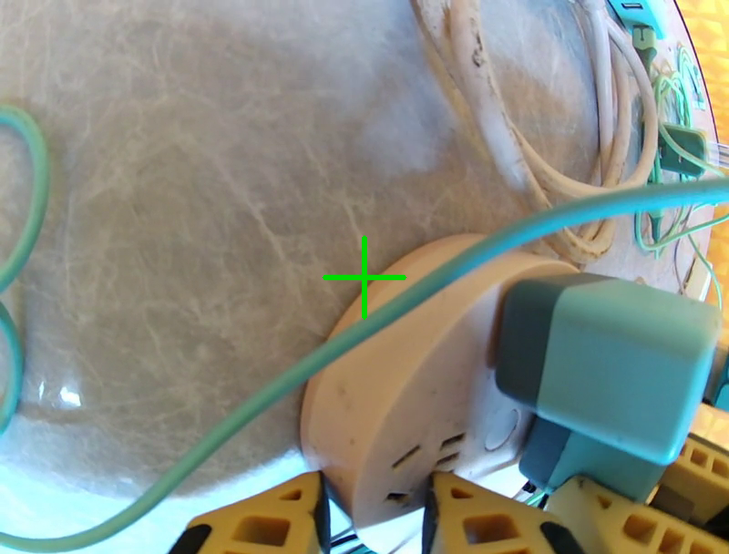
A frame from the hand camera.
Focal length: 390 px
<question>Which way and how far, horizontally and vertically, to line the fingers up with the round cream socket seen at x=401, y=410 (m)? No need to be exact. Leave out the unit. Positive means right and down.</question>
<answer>[+0.00, -0.03]</answer>
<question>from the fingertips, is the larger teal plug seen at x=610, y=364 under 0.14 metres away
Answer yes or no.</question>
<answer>yes</answer>
